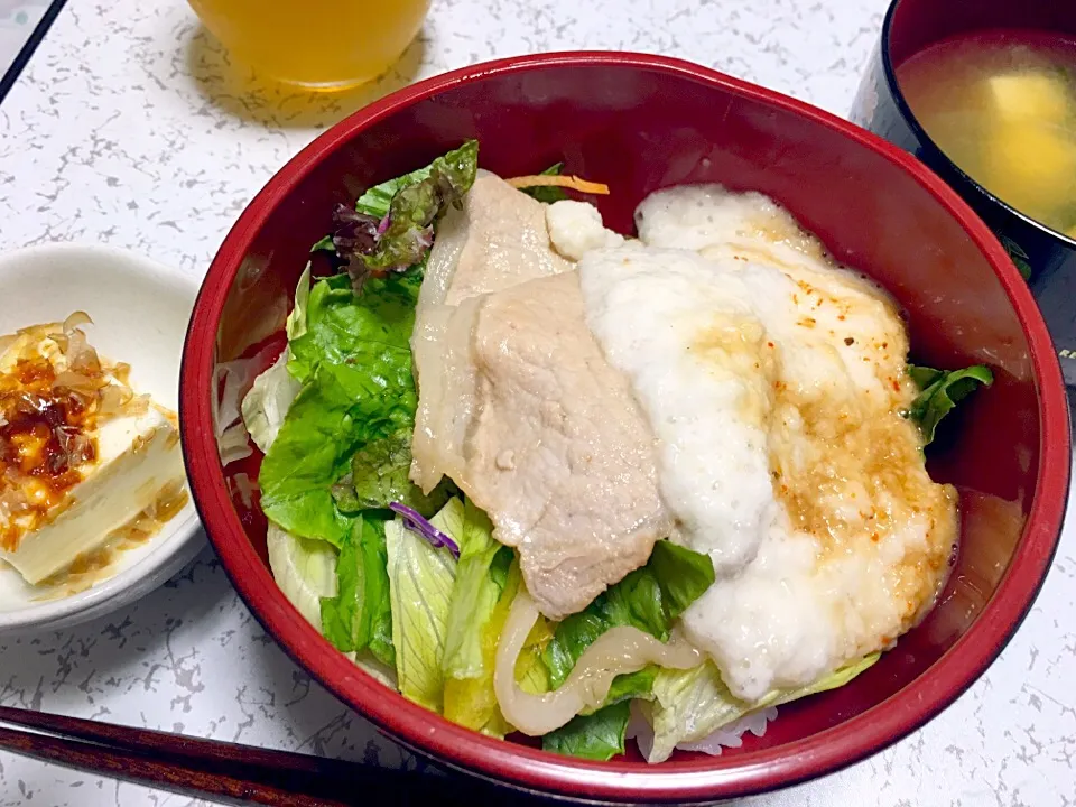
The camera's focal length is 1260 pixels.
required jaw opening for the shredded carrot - 2 millimetres
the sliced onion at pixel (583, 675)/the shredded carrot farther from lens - the shredded carrot
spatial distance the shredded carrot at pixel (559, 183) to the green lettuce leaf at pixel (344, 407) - 75 millimetres
